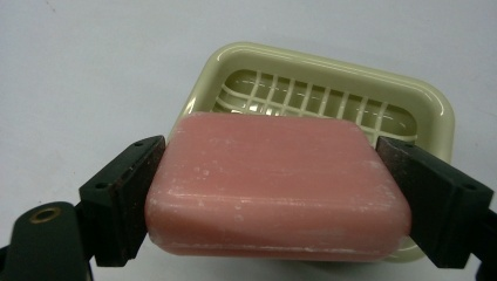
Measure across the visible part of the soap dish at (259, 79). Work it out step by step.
True span ~ 12.0 cm
Opposite edges: (199, 78), (454, 118)
Span in the image = sqrt((454 - 199)**2 + (118 - 78)**2) = 258 px
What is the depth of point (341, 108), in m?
0.14
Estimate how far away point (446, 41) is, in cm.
16.3
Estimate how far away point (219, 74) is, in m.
0.14
